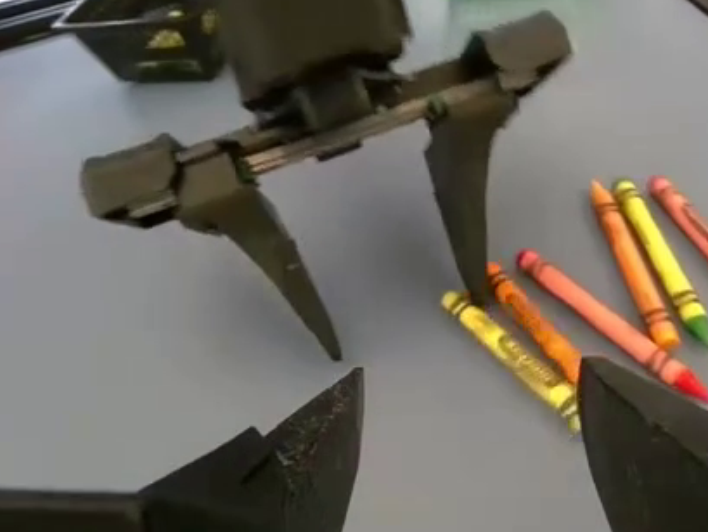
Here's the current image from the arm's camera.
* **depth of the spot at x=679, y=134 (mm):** 270
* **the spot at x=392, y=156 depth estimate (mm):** 312
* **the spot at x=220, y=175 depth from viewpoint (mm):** 201
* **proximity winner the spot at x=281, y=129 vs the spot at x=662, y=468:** spot at x=662, y=468
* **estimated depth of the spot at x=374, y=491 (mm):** 189
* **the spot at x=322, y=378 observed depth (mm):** 225
